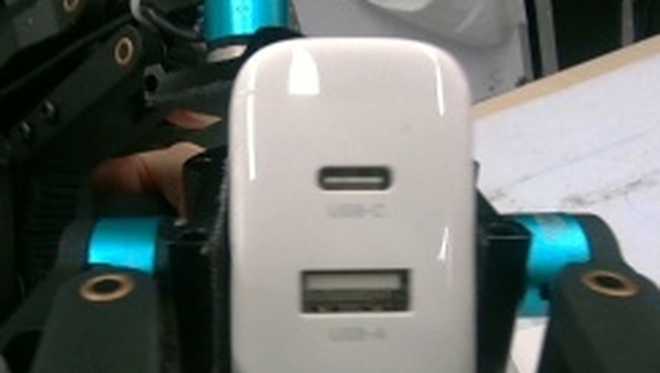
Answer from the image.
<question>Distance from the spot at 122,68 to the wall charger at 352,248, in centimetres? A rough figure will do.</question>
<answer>6 centimetres.</answer>
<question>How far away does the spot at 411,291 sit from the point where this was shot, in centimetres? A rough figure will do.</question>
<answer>8 centimetres.</answer>
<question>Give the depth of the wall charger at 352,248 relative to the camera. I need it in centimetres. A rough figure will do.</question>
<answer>8 centimetres.</answer>
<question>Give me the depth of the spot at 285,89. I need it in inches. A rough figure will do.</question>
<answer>3 inches.</answer>
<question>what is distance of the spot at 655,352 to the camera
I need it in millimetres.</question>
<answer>66 millimetres.</answer>
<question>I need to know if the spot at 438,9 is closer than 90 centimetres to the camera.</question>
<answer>No.</answer>
